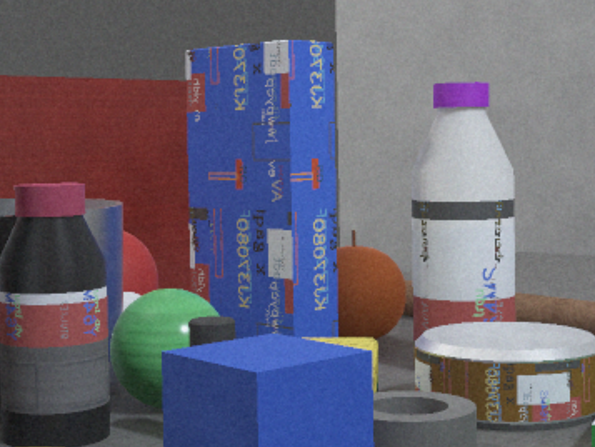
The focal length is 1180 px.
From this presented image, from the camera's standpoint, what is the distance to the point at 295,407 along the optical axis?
394mm

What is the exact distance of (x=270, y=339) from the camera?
442 millimetres

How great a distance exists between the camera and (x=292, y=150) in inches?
26.01

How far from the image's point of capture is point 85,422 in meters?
0.50

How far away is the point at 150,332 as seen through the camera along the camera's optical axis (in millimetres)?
537

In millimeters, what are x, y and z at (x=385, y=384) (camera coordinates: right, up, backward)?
(45, -82, -611)

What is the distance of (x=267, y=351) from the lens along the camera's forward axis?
419 mm

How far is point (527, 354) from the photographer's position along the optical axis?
510 millimetres

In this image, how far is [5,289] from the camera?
0.49m

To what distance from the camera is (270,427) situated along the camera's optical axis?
0.39 metres
